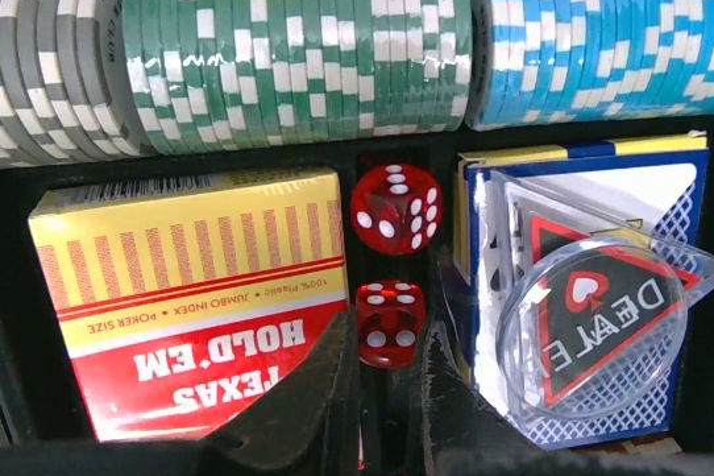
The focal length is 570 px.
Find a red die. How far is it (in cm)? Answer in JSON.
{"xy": [397, 194], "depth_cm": 13.6}
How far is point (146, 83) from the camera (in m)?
0.107
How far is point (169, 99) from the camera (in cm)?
10.9
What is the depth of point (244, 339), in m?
0.142
